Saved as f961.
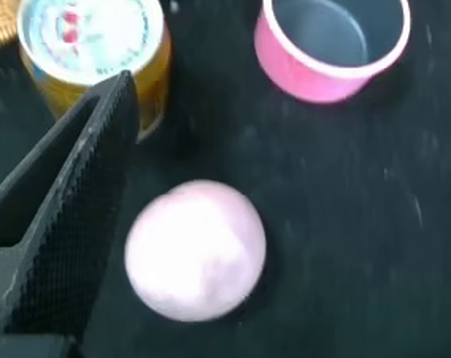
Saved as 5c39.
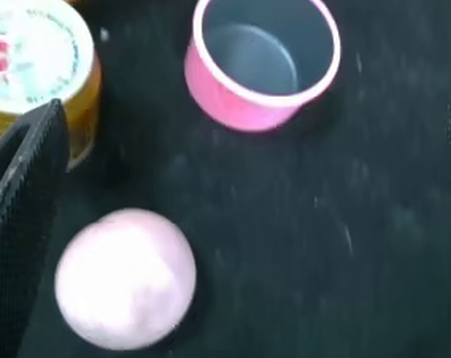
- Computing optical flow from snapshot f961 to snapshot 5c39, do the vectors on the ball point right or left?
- left
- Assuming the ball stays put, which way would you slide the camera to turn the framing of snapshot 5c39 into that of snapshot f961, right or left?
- left
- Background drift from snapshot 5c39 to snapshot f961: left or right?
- right
